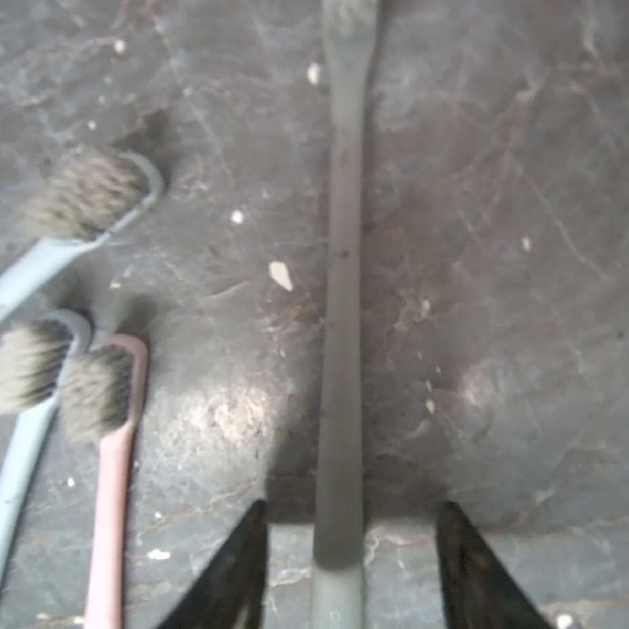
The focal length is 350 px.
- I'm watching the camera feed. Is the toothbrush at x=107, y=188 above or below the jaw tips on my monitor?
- The toothbrush at x=107, y=188 appears above the jaw tips in the image.
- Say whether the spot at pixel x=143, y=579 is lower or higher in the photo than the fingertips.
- The spot at pixel x=143, y=579 is lower in the photo.
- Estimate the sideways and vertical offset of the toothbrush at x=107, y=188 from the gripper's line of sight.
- 4.9 cm left and 7.8 cm up to line up with the toothbrush at x=107, y=188.
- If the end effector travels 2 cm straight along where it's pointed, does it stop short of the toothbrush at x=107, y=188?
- No.
